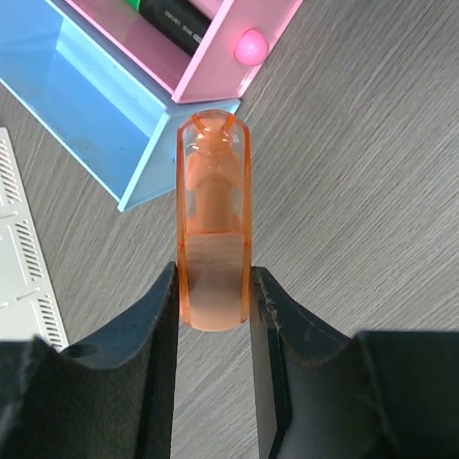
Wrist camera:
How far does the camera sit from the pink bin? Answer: 8.1 inches
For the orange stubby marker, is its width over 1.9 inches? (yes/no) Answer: no
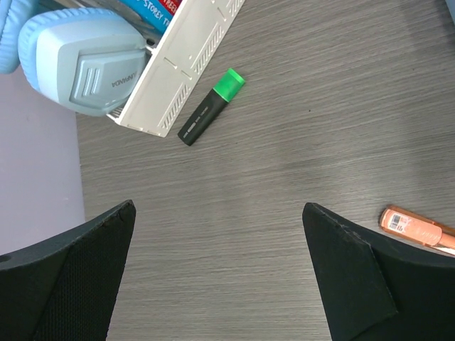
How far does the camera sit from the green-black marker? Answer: 13.1 inches
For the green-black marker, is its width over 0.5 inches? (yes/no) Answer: yes
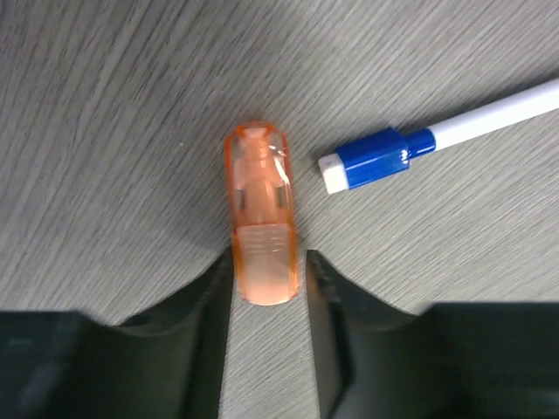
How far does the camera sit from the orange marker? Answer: 4.7 inches
